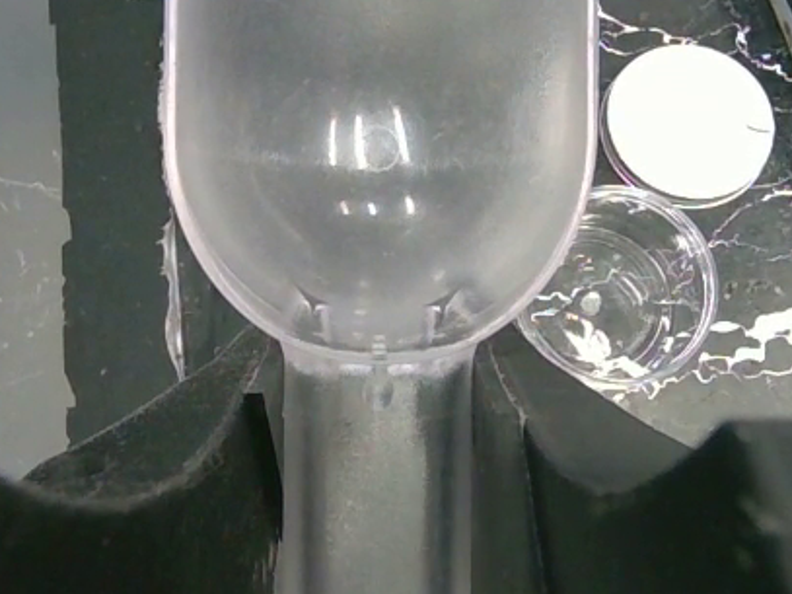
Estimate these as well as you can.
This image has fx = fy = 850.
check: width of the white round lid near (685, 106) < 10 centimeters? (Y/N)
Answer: Y
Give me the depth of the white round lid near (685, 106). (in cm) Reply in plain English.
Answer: The camera is 41.7 centimeters from the white round lid near (685, 106).
